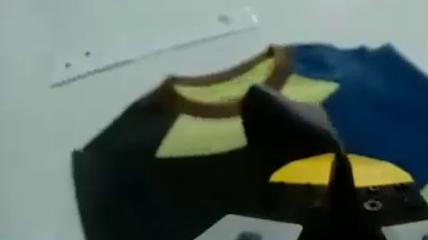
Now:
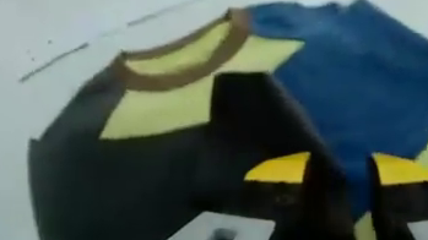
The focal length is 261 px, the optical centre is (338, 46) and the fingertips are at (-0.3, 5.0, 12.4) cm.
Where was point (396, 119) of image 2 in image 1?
[411, 152]
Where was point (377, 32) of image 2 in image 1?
[399, 75]
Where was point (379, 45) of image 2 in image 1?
[400, 87]
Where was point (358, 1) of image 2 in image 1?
[385, 47]
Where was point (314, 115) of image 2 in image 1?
[344, 141]
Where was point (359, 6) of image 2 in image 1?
[386, 51]
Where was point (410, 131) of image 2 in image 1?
[422, 163]
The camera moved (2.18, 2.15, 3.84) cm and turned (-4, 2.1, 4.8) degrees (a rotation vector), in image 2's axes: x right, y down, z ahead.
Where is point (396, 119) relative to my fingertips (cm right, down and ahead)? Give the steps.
Match in image 1: (411, 152)
Lens distortion: too large to triangulate
Depth ≈ 16.7 cm
Right of the camera ≈ 3.9 cm
Down from the camera ≈ 4.9 cm
Offset = (right, down, depth) − fingertips = (3.9, 4.9, 16.7) − (-0.3, 5.0, 12.4) = (4.2, -0.1, 4.3) cm
If I closed now, would that point be between the fingertips? no
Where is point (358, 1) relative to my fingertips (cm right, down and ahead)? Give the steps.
Match in image 1: (385, 47)
Lens distortion: small
Corrected for the turn = (385, 47) rotated by (4, -2.1, -4.8) degrees = (374, 25)
Parallax in y = 25 − 1 = 24 px
Pixels from centre = 25 − 46 = -21 px
Depth = (focal length × move down − pixels from centre × move ahead) / parallax = (261 × 2.15 − (-21) × 3.84) / 24 = (561.15 − (-80.64)) / 24 = 641.79 / 24 = 26.7 cm
Right of the camera = (x − centre x) × depth / focal length = (358 − 338) × 26.7 / 261 = 2.0 cm
Down from the camera = (y − centre y) × depth / focal length = (1 − 46) × 26.7 / 261 = -4.6 cm
Offset = (right, down, depth) − fingertips = (2.0, -4.6, 26.7) − (-0.3, 5.0, 12.4) = (2.3, -9.6, 14.3) cm
If I closed now, would that point be between the fingertips? no
